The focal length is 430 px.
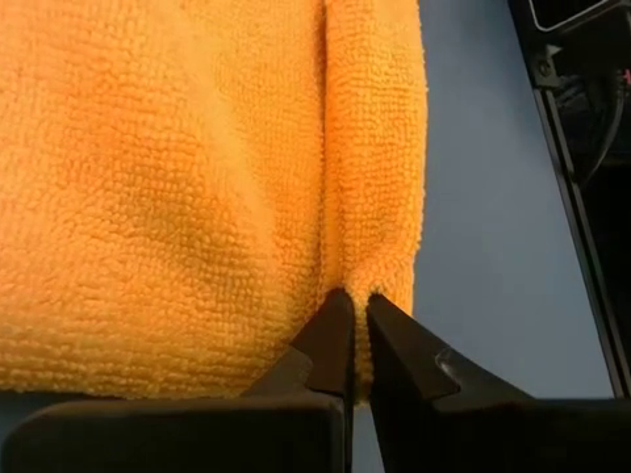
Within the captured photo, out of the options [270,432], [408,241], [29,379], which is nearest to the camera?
[270,432]

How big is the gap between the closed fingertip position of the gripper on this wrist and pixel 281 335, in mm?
20

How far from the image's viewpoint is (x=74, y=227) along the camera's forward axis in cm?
8.3

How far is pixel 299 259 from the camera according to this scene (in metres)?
0.11

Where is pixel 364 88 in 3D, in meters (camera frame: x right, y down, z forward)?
(0.014, -0.041, 0.119)

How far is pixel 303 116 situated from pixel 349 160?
2.1cm

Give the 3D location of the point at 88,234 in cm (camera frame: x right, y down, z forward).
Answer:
(-4.5, 0.0, 8.4)

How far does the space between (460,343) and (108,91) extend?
0.12m

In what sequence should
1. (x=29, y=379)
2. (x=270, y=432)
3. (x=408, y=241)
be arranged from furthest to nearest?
1. (x=408, y=241)
2. (x=29, y=379)
3. (x=270, y=432)

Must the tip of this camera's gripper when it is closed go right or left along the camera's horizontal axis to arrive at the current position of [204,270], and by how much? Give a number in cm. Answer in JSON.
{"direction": "left", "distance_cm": 3.5}

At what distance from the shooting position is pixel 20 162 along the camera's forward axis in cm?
8.0

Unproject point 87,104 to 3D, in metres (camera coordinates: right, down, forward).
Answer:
(-0.046, -0.027, 0.086)

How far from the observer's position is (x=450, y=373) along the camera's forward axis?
0.07 m

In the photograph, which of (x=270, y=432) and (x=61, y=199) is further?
(x=61, y=199)

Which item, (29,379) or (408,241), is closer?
(29,379)

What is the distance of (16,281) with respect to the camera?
0.07m

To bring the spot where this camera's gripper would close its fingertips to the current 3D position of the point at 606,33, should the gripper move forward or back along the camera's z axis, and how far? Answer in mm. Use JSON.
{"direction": "forward", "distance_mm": 93}

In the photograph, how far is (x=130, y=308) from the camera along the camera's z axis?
8.4 centimetres

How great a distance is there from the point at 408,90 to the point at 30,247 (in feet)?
0.33

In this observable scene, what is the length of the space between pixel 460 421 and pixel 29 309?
0.237 feet

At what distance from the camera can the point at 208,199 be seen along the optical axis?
0.307ft

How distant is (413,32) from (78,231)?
0.356 feet

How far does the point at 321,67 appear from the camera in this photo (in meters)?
0.13

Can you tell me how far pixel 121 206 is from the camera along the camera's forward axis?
88mm

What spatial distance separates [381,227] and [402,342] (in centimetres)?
4.1

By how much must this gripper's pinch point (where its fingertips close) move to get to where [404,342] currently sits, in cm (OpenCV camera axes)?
(0.5, -0.1, -3.2)
